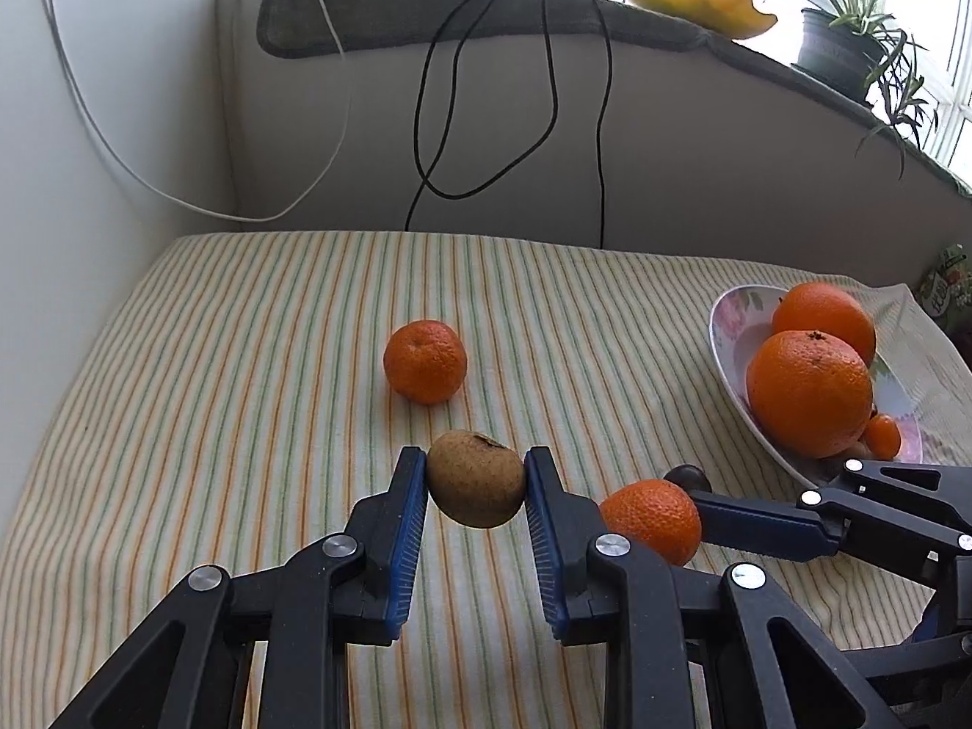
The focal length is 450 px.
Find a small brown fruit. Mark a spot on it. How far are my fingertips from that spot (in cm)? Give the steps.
Where the fingertips would meet: at (474, 462), depth: about 13.1 cm
Small brown fruit: at (476, 477), depth: about 10.6 cm
Forward = object depth - fingertip depth = 10.6 - 13.1 = -2.5 cm
Right of the fingertips: about 0.0 cm
Down from the fingertips: about -0.3 cm
Straight-line distance = sqrt(forward^2 + right^2 + down^2) = sqrt((-2.5)^2 + 0.0^2 + (-0.3)^2) = 2.5 cm
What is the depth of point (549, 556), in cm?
7.8
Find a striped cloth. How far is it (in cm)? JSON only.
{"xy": [228, 385], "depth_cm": 20.3}
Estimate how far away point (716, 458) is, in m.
0.201
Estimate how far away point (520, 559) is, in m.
0.160
